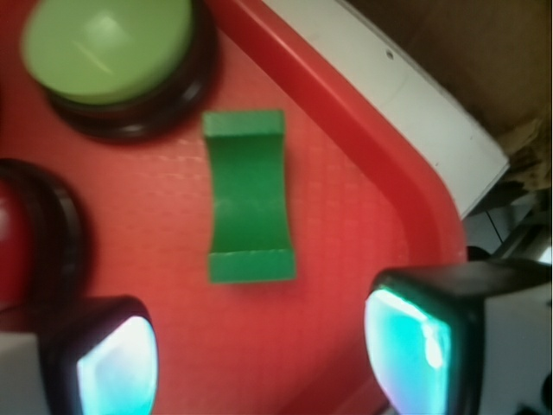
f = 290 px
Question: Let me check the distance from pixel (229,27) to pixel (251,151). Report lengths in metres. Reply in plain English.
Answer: As the crow flies, pixel (229,27) to pixel (251,151) is 0.072 metres.

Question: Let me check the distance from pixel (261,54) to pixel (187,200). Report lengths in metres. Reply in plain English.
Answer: As the crow flies, pixel (261,54) to pixel (187,200) is 0.076 metres.

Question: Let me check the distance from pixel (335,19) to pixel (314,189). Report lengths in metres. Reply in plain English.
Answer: As the crow flies, pixel (335,19) to pixel (314,189) is 0.093 metres.

